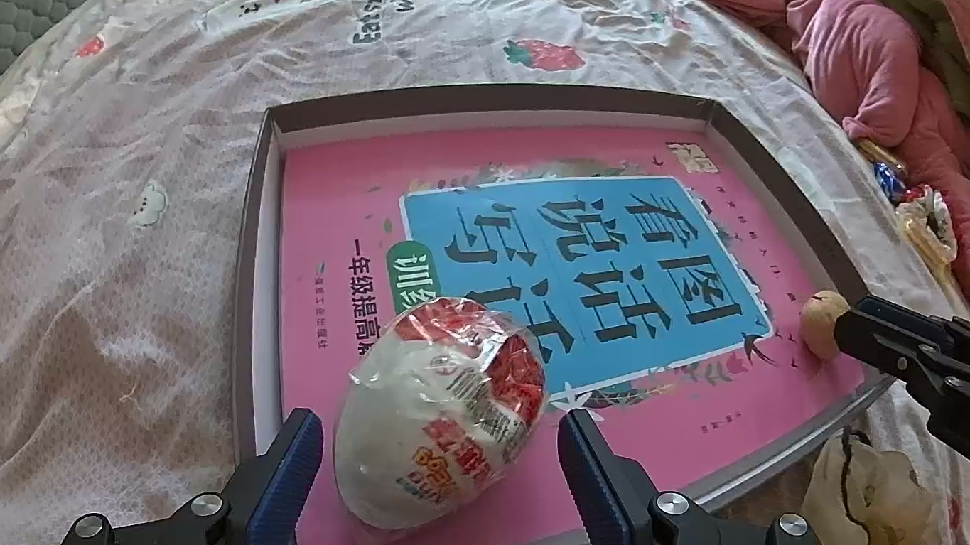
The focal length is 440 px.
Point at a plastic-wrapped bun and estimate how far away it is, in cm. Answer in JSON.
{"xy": [445, 412], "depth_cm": 10.0}
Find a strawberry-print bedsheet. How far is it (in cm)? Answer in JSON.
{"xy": [97, 213], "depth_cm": 18.1}
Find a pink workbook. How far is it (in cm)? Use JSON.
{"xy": [338, 213], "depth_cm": 20.1}
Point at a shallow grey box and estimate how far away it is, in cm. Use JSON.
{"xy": [253, 270], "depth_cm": 15.6}
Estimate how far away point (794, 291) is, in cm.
19.4
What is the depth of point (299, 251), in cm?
18.7
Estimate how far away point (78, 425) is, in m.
0.13
